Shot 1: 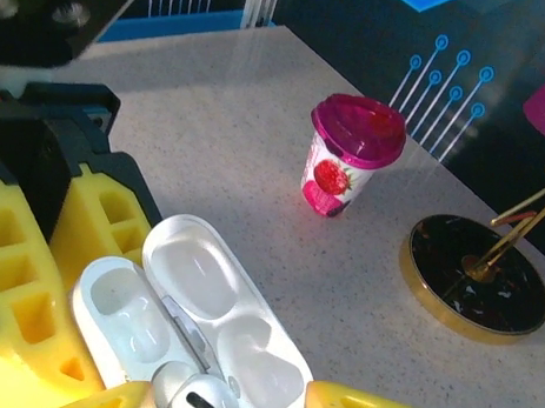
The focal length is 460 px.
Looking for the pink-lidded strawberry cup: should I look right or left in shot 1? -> Right.
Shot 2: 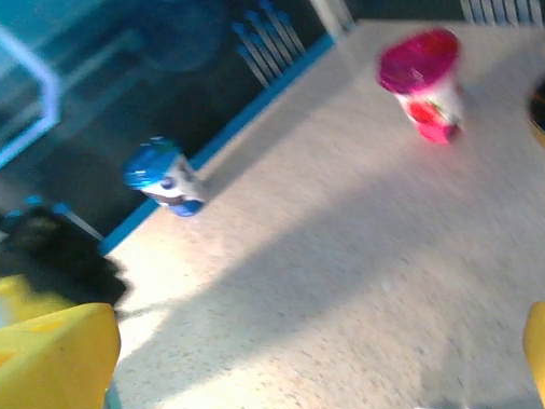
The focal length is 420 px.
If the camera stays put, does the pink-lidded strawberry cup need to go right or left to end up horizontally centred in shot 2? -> Left.
